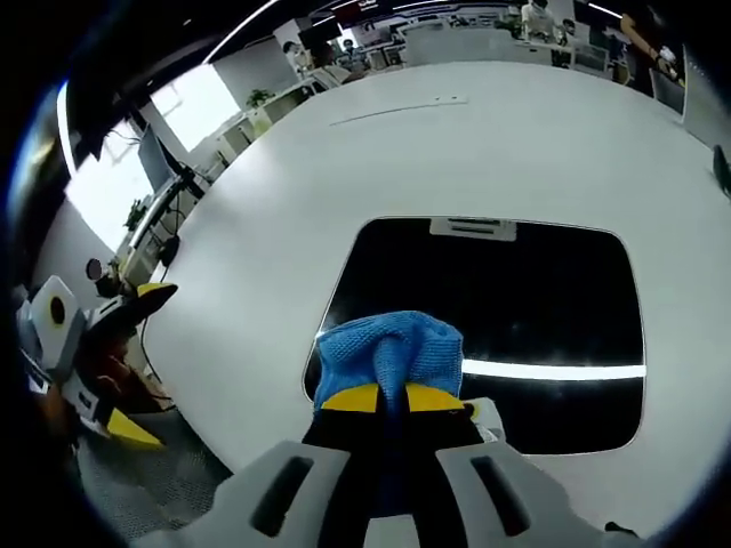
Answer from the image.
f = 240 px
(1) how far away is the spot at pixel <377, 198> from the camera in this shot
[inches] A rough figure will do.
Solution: 9 inches
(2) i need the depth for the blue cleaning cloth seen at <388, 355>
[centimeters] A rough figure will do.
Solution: 11 centimeters
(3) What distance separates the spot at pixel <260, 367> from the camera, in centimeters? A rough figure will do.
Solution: 17 centimeters
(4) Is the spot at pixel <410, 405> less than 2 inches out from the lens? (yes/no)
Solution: No
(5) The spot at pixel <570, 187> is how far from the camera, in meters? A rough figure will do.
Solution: 0.16 meters
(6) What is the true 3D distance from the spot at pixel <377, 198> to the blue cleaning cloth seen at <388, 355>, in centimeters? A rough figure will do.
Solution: 17 centimeters
